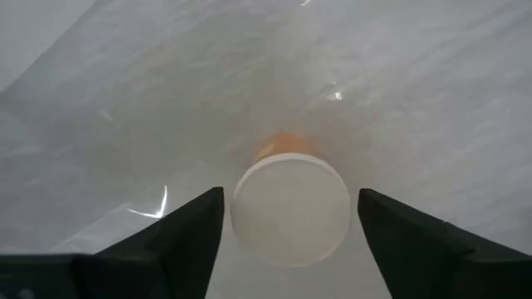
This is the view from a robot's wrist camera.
What distance is the white cap at <289, 218> from the robot's fingertips?
approximately 1.1cm
